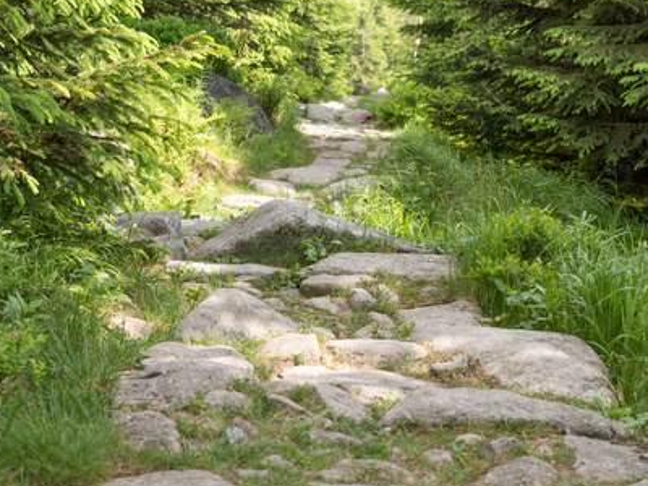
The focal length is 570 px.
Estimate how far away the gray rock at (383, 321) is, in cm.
398.0
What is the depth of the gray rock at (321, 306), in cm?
421.5
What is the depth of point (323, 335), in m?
3.71
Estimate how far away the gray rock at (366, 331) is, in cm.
381.1
